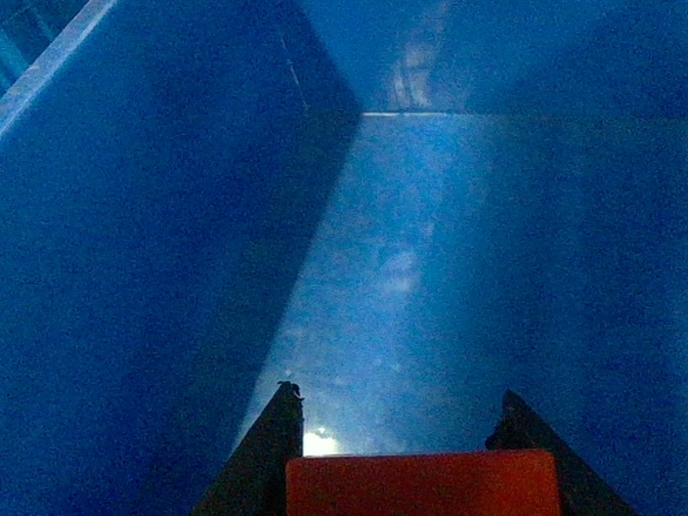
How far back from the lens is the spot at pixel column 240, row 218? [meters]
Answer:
0.365 m
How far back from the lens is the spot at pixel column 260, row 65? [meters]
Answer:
0.371 m
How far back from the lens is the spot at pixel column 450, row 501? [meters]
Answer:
0.066 m
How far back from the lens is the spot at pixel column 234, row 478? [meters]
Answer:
0.070 m
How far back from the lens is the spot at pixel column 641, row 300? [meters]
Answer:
0.299 m
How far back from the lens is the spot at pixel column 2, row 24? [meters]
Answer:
0.491 m
